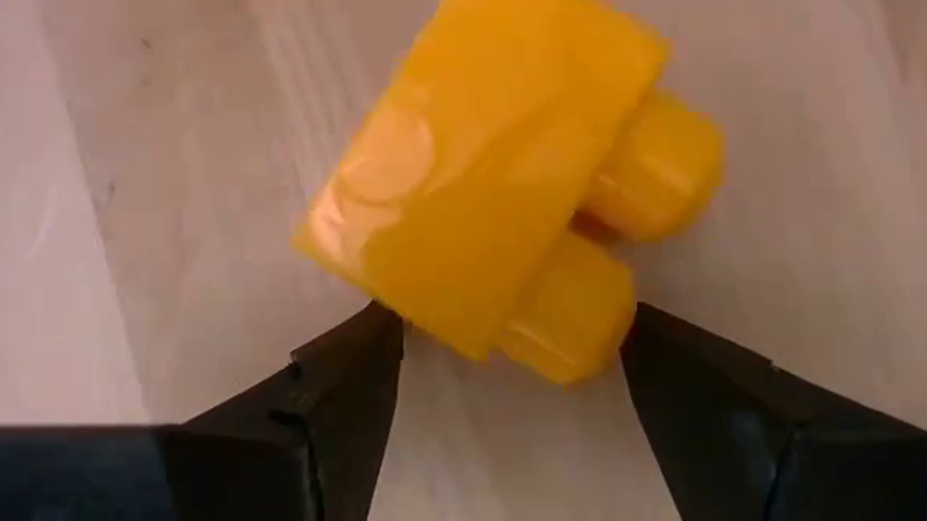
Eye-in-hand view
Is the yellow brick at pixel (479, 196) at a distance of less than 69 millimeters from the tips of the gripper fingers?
yes

